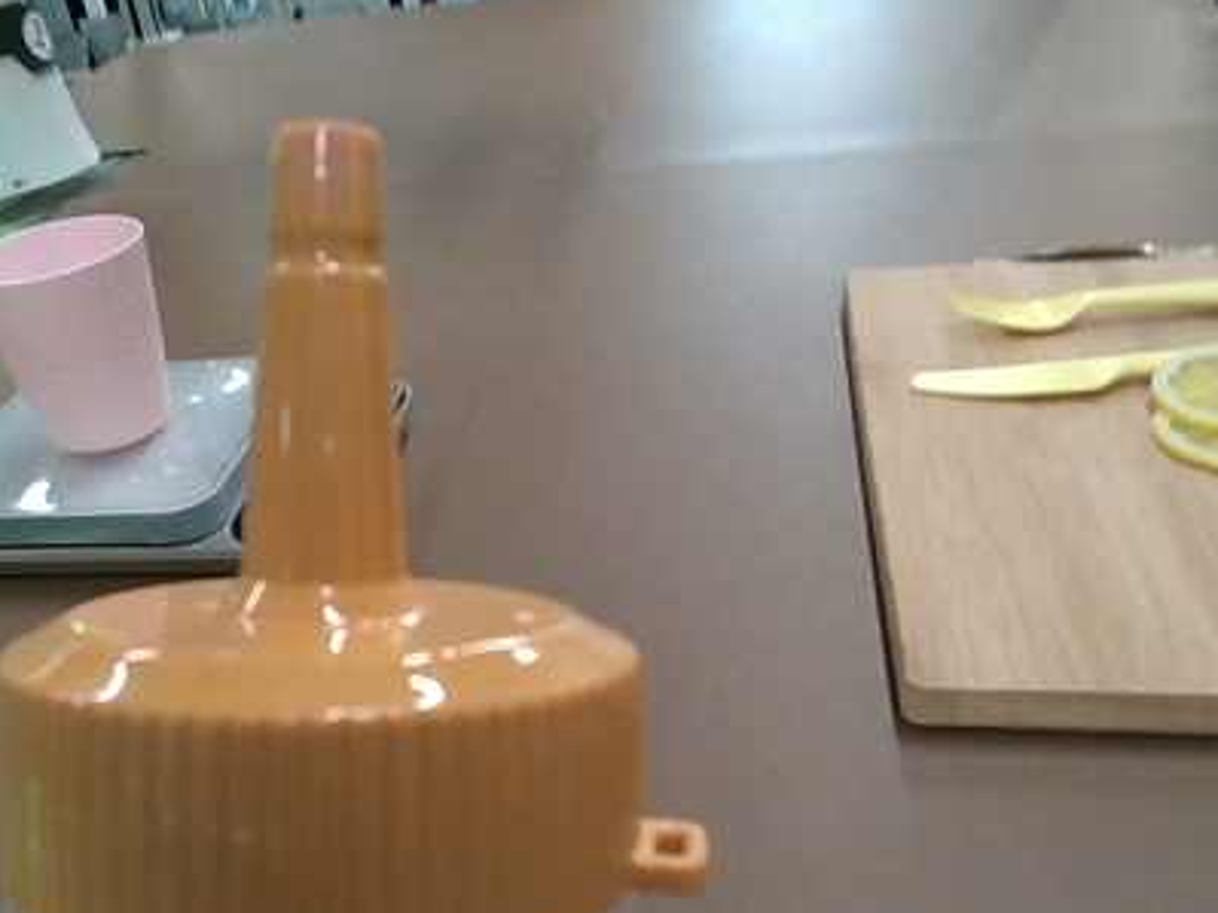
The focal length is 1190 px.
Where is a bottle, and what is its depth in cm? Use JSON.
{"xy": [331, 847], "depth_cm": 7.4}
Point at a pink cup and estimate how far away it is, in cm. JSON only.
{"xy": [65, 300], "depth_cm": 46.1}
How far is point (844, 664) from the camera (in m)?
0.392
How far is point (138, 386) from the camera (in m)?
0.502
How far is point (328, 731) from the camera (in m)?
0.074
